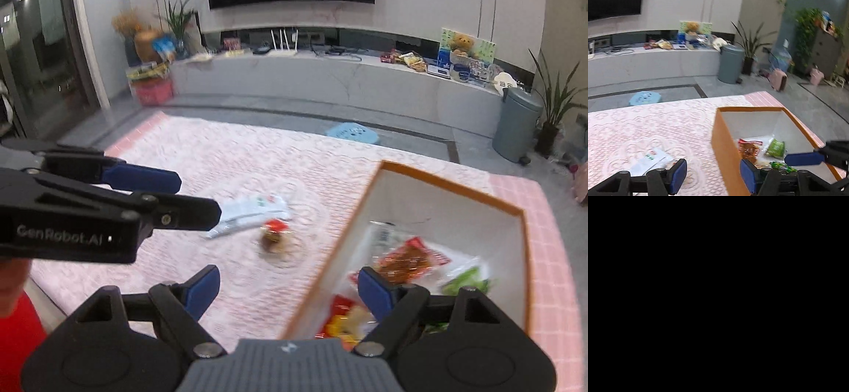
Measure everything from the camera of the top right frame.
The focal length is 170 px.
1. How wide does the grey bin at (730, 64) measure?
~24.3 cm
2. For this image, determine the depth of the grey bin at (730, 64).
~163.7 cm
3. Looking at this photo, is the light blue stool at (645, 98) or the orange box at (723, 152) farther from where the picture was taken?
the light blue stool
